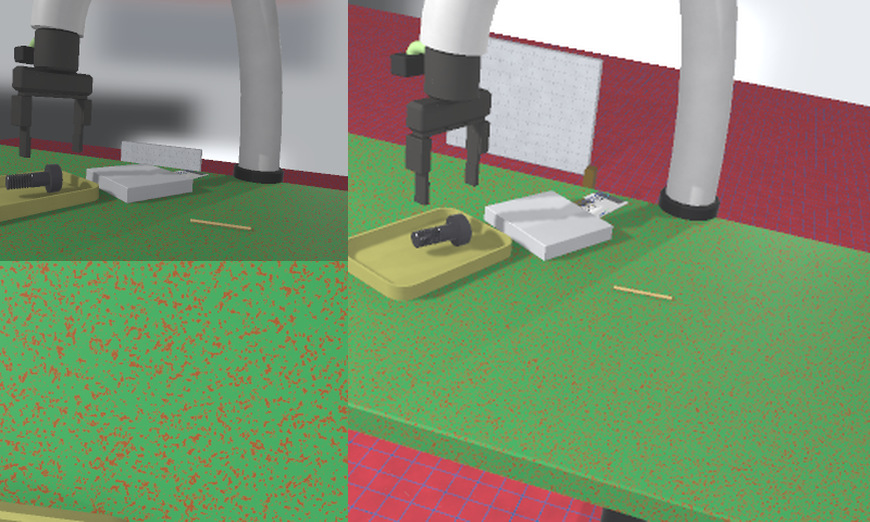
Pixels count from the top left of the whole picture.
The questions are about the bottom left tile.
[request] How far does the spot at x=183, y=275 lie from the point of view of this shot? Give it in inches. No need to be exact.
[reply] 7 inches
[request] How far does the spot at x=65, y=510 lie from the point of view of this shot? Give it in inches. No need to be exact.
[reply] 7 inches
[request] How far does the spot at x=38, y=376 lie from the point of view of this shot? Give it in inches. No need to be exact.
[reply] 7 inches
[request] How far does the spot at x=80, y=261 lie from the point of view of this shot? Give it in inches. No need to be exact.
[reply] 7 inches
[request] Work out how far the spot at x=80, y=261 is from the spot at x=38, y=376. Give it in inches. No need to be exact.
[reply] 2 inches
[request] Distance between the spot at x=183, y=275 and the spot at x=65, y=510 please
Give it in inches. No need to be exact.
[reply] 4 inches
